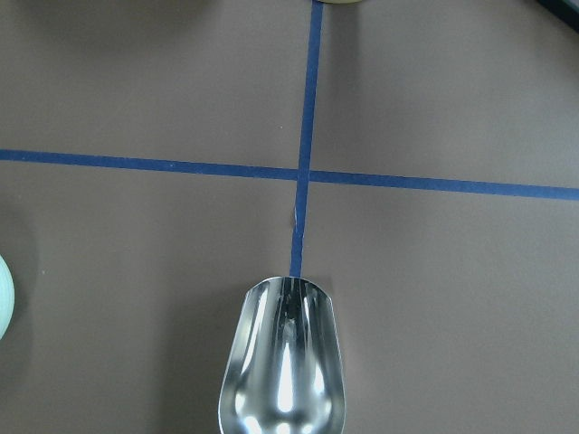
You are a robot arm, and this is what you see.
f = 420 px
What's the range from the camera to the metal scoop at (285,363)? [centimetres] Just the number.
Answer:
34.0
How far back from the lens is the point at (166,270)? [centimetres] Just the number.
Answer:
37.2
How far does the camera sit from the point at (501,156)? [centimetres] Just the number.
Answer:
36.2
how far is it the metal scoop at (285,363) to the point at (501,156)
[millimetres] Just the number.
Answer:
254
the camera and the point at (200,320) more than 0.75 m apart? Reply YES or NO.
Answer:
NO
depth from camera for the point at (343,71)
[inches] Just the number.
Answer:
14.7
